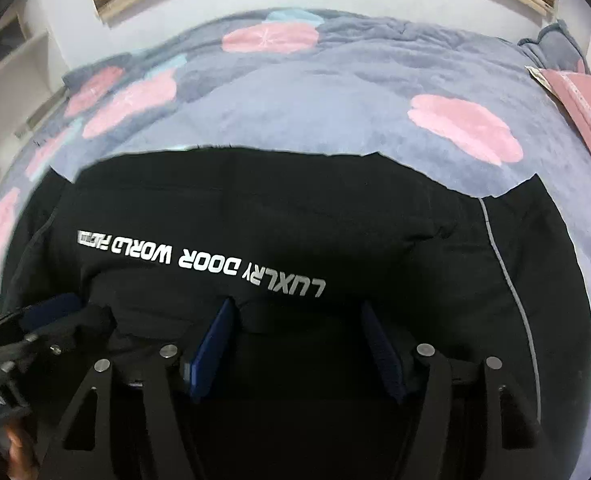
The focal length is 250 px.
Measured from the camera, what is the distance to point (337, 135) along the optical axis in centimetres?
23.0

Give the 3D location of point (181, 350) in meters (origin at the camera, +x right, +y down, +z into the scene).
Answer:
(-0.039, 0.038, 0.073)

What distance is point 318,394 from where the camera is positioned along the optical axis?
97 millimetres

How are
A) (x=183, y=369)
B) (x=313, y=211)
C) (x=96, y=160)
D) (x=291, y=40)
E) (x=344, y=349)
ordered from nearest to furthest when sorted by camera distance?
(x=183, y=369) < (x=344, y=349) < (x=313, y=211) < (x=96, y=160) < (x=291, y=40)

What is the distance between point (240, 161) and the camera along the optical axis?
15.6 cm

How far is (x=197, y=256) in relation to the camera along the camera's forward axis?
5.20 inches

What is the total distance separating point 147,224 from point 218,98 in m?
0.248

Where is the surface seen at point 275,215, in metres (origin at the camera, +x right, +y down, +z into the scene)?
(-0.011, -0.014, 0.135)

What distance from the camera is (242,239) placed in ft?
0.434

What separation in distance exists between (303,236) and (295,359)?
6.2cm

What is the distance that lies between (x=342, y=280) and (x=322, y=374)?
0.158 feet

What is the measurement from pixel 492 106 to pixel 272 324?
0.412 metres

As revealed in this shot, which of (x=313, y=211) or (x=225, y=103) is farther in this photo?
(x=225, y=103)

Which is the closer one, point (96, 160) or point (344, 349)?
point (344, 349)

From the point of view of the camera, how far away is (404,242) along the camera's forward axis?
129mm

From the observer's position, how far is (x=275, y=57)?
1.153 ft

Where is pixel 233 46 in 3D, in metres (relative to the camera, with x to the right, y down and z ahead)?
(-0.133, -0.410, 0.399)

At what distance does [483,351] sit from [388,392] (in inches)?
3.19

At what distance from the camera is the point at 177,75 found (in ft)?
1.180

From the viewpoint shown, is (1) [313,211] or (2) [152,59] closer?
(1) [313,211]

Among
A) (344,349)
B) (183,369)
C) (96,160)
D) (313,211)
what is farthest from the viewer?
(96,160)

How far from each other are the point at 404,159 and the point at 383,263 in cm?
12.9

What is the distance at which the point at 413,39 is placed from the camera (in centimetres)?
34.8
